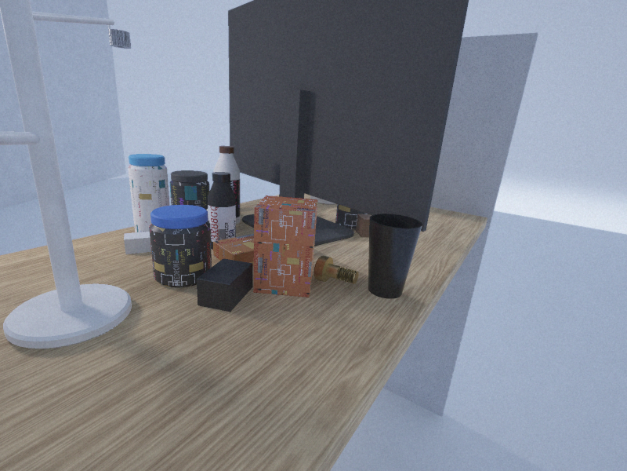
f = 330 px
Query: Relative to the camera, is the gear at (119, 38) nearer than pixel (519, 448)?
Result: Yep.
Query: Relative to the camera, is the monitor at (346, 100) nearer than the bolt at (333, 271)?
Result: Nope.
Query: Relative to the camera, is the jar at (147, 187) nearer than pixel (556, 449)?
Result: Yep.
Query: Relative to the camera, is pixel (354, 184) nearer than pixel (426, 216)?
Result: Nope.
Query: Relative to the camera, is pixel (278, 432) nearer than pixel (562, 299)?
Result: Yep.
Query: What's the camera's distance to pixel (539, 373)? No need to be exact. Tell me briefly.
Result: I'd say 1.45 m.
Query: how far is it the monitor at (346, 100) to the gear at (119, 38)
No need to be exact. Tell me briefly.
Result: Just about 0.34 m.
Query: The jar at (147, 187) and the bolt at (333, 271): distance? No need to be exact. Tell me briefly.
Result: Close to 0.35 m.
